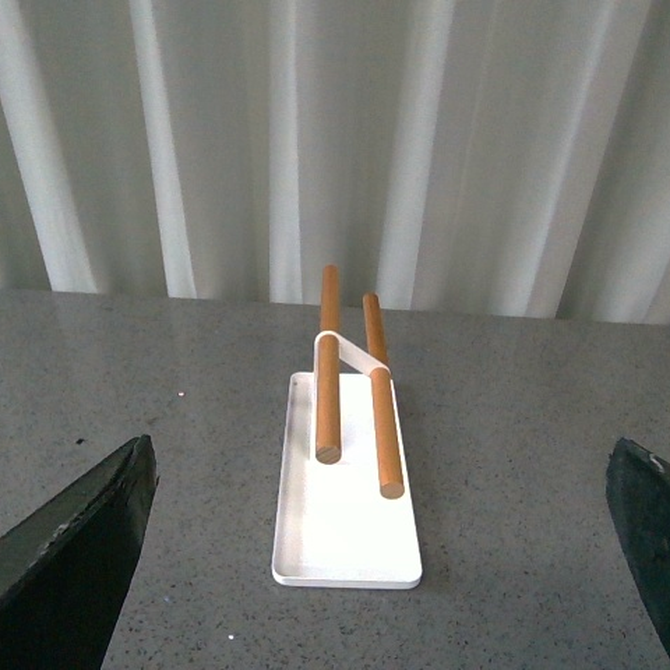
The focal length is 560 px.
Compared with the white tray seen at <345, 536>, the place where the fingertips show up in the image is higher.
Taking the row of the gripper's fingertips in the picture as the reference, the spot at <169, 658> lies below it.
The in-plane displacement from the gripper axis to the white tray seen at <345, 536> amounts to 0.7 cm right and 26.5 cm down.
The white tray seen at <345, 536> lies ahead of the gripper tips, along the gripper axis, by 21.2 cm.
